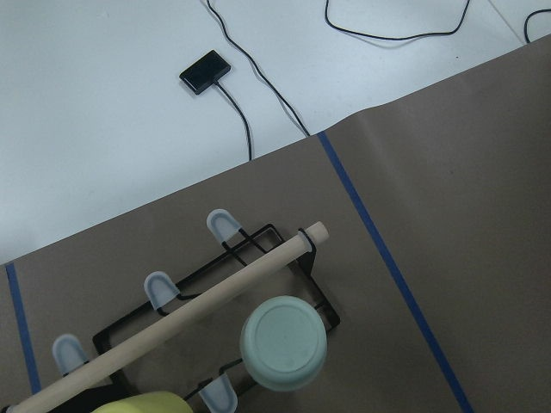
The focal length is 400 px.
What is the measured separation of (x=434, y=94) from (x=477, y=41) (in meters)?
0.235

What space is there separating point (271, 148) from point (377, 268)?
0.259m

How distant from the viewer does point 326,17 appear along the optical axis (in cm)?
68.8

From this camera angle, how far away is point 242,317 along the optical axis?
43.7 centimetres

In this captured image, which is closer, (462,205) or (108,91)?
(462,205)

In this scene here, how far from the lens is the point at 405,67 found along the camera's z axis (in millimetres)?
651

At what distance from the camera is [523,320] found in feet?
1.402

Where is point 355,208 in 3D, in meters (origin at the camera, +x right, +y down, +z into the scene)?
(0.094, 0.000, 0.472)

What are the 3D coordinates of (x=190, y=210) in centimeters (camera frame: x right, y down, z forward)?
(-10.2, 0.3, 47.9)

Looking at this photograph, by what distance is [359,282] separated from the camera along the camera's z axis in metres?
0.446

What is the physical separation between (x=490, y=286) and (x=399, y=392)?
0.153 m

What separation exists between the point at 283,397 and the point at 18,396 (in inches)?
11.10

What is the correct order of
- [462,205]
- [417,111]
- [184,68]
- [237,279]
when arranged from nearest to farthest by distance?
[237,279], [462,205], [417,111], [184,68]

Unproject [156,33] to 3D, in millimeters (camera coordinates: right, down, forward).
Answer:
(-206, -303, 689)

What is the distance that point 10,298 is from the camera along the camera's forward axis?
0.455 metres

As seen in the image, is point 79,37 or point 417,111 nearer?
point 417,111

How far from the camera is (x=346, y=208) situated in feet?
1.550

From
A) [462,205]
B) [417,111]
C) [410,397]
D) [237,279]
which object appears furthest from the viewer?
[417,111]

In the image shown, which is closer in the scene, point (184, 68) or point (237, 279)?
point (237, 279)

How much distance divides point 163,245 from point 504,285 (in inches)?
15.21

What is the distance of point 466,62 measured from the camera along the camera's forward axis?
0.649 metres

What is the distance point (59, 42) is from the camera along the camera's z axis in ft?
2.264

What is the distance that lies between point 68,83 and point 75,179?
0.176 metres
